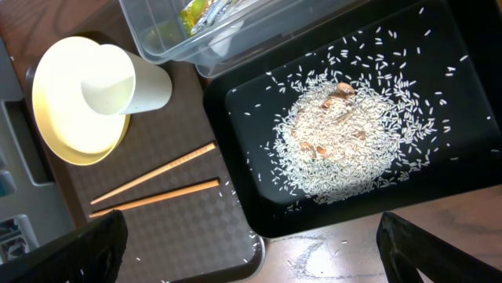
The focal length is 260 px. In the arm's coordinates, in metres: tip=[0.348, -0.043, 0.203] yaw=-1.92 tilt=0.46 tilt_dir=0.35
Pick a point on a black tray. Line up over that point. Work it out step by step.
Black tray: pixel (464, 23)
Spot straight below the gripper: (304, 156)
Error right in the image ≈ 0.142 m
Error up in the image ≈ 0.133 m
Image right, in the arm's axes = (cos(yaw), sin(yaw)) = (cos(-1.92), sin(-1.92)) = (-0.342, -0.940)
Image up, in the arm's axes = (-sin(yaw), cos(yaw)) = (0.940, -0.342)
Move = error right · image right + error up · image up = 0.142 · (-0.342, -0.940) + 0.133 · (0.940, -0.342) = (0.076, -0.179) m
Goal = tip + move = (0.348, -0.043) + (0.076, -0.179) = (0.424, -0.222) m
Length of the move = √(0.076² + (-0.179)²) = 0.194 m
Lined up to begin with (within 0.02 m)? 0.194 ≥ 0.02, so no
